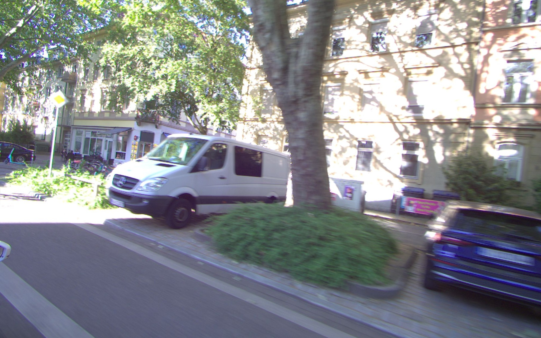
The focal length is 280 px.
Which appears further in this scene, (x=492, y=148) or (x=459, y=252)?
(x=492, y=148)

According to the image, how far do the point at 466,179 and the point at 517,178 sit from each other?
156 inches

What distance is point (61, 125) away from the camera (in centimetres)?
3637

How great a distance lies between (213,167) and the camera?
7434 mm

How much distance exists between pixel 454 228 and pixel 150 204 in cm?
541

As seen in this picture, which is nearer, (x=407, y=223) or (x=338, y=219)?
(x=338, y=219)

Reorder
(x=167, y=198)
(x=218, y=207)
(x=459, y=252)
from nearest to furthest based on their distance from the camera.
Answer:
(x=459, y=252) < (x=167, y=198) < (x=218, y=207)

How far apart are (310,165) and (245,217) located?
161 cm

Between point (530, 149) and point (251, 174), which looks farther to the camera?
point (530, 149)

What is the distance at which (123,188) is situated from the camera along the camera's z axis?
6.00 meters

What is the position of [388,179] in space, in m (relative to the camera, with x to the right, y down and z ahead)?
(6.45, 0.16, 15.40)

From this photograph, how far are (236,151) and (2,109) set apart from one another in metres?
62.9

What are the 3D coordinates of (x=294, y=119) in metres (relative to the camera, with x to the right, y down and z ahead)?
(0.44, -1.08, 5.41)

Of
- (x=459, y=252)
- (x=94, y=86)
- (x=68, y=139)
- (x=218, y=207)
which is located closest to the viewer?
(x=459, y=252)

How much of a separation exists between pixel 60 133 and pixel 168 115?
21172 mm

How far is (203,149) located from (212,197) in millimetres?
1169

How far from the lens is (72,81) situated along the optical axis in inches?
1381

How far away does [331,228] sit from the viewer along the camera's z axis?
15.2 feet

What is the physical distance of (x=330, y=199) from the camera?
19.0ft

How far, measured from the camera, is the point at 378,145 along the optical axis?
15.8 metres

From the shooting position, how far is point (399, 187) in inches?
557

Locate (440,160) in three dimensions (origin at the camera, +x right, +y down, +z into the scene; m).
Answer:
(8.59, -0.77, 14.15)

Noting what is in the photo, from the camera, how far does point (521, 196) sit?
40.6 feet
